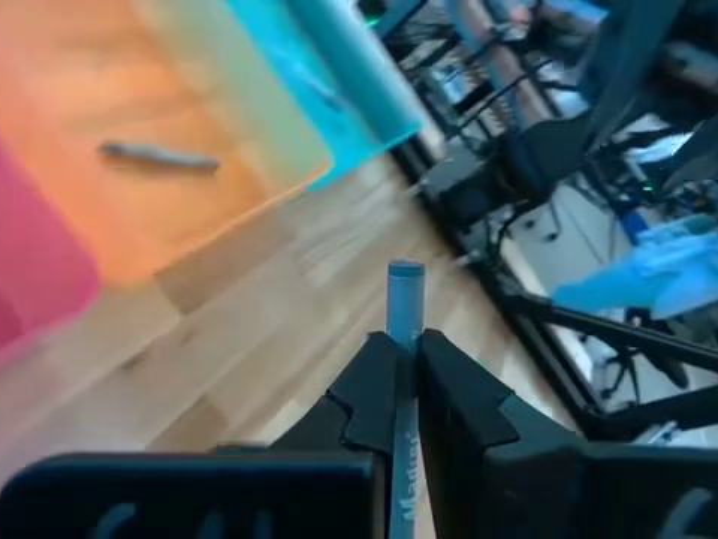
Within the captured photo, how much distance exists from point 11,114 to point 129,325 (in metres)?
0.14

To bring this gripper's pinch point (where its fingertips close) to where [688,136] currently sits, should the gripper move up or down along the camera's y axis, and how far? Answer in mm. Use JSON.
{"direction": "up", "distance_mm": 87}

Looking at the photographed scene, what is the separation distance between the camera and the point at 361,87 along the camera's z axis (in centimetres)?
58.8

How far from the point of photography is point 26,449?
224mm

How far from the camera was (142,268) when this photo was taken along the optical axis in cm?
30.3

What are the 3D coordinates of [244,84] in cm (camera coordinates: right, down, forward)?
(-9.2, -14.9, 39.1)

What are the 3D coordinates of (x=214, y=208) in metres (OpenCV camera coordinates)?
(-0.109, -0.046, 0.367)

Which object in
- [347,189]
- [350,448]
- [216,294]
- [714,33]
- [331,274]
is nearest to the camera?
[350,448]

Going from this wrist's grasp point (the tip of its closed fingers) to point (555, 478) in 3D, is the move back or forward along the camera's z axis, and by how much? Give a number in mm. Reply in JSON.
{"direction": "back", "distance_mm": 66}

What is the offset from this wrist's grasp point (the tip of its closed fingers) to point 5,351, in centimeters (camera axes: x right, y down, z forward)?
(-18.3, 2.0, 12.6)

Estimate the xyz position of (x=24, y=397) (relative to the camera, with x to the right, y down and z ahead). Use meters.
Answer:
(-0.161, 0.062, 0.232)

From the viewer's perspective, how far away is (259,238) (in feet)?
1.27

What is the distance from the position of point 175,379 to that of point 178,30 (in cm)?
28.3

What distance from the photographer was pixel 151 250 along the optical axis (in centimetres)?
31.4

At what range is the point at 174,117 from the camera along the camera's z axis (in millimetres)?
377

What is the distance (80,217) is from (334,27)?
16.03 inches

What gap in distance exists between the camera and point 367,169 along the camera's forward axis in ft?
1.81

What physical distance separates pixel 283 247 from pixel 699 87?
293 millimetres

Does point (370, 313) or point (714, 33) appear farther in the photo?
point (370, 313)

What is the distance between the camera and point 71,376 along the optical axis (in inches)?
9.87

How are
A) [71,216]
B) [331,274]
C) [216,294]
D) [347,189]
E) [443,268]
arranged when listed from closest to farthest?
[71,216] < [216,294] < [331,274] < [347,189] < [443,268]

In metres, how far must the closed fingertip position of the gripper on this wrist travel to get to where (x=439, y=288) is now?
0.45

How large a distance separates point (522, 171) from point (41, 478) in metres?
0.57

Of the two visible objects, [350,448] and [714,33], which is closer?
[350,448]

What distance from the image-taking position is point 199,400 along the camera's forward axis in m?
0.29

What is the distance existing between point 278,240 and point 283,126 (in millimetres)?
92

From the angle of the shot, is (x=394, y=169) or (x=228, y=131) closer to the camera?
(x=228, y=131)
